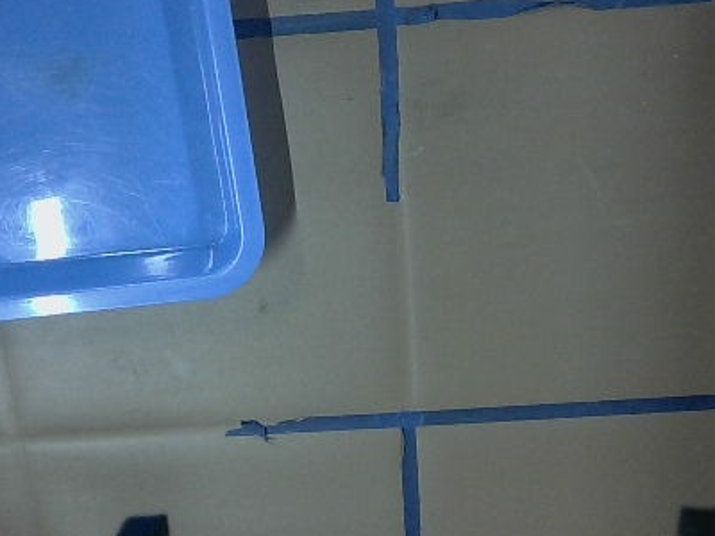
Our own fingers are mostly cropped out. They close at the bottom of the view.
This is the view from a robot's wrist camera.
Q: Advance the TCP 100mm along its approach direction: would it remain short of the blue tray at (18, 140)?
1) Yes
2) No
A: 1)
Q: what sideways move puts the gripper in line with the blue tray?
1) 204mm right
2) 204mm left
A: 2)
Q: The blue tray relative to the end effector axis, up/down, as seen from the wrist camera?
1) 74mm down
2) 74mm up
A: 2)
